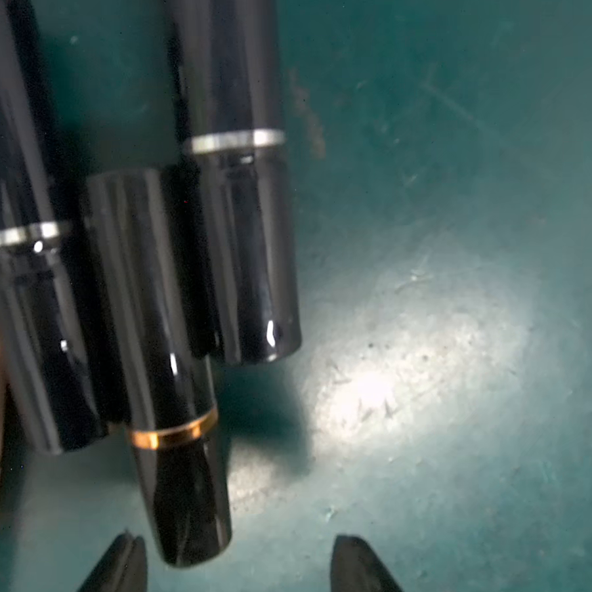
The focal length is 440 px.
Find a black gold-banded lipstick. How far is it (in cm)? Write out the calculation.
Location: (144, 252)
Endpoints: (128, 171), (200, 562)
Apparent size = √((200 - 128)² + (562 - 171)²) = 398 px
Actual size ≈ 7.8 cm
Distance = focal length × actual size / apparent size = 440 × 7.8 / 398 = 8.6 cm
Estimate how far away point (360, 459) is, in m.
0.114
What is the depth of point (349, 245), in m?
0.100
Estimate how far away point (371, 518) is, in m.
0.118
